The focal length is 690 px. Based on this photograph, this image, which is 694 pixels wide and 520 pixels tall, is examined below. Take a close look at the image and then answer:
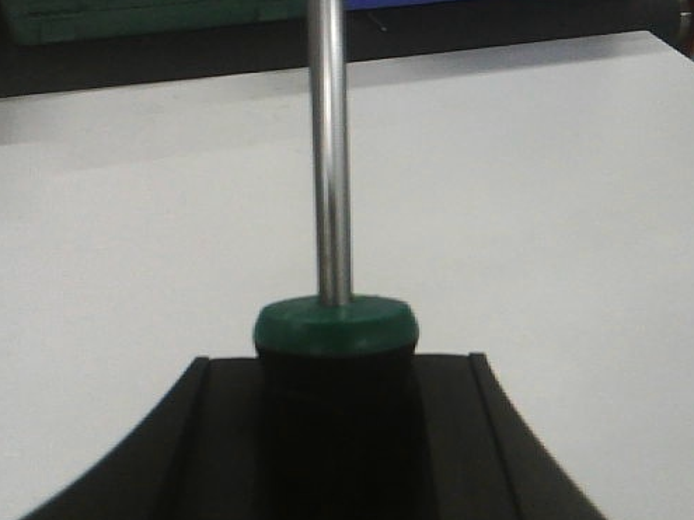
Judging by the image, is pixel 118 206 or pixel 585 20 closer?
pixel 118 206

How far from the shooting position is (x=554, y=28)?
91.5 centimetres

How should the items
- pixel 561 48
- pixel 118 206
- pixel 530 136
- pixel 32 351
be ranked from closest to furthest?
1. pixel 32 351
2. pixel 118 206
3. pixel 530 136
4. pixel 561 48

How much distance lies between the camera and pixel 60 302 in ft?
1.756

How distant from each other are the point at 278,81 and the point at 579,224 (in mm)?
384

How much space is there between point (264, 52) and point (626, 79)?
1.452 feet

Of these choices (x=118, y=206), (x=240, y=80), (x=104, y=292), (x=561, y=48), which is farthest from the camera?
(x=561, y=48)

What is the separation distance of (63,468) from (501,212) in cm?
41.7

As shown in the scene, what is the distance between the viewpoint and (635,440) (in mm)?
469

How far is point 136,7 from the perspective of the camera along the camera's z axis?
771 millimetres

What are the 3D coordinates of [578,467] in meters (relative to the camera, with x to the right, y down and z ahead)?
(0.147, 0.131, 0.451)

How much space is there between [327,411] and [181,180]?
0.594 m

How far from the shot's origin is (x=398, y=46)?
0.862 m

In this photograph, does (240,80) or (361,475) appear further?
(240,80)

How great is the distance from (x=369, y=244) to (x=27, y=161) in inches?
13.62

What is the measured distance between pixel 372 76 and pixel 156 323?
1.446 ft

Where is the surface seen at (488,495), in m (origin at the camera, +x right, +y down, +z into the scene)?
(0.015, 0.025, 0.075)

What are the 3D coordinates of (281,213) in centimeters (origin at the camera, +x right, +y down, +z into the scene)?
(-6.0, -4.2, 62.9)

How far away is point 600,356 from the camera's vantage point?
0.520 metres

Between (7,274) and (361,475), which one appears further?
(7,274)

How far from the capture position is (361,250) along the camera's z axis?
0.589 m

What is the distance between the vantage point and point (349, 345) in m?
0.105

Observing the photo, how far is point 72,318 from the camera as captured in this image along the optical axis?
0.524m
